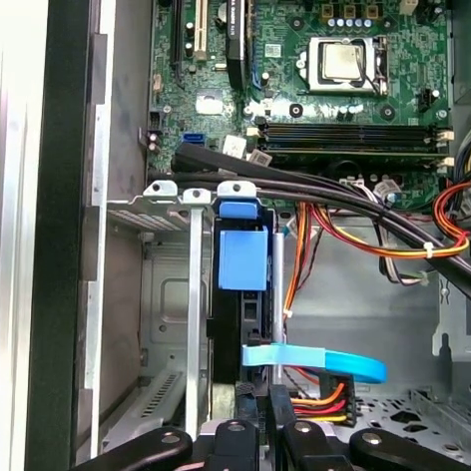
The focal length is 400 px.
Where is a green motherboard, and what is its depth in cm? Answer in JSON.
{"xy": [193, 99], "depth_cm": 32.3}
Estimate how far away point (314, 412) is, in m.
0.176
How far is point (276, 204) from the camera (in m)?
0.321
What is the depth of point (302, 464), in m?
0.092
